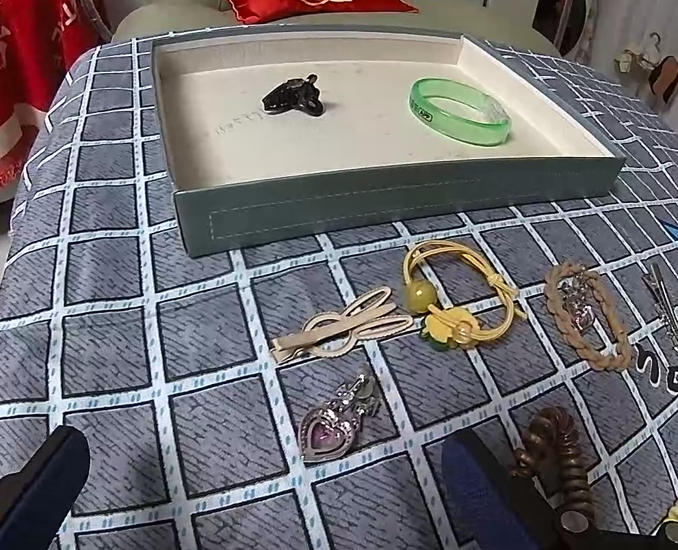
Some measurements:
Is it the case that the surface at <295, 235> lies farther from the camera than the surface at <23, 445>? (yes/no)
yes
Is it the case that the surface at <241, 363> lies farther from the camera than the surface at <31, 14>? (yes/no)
no
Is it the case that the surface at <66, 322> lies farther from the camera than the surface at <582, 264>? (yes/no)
no
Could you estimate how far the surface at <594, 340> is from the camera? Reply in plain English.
Around 6.9 inches.
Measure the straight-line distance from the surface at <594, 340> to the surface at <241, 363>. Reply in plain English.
It comes to 6.4 inches.
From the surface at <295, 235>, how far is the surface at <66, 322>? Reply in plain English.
Roughly 4.1 inches in a straight line.
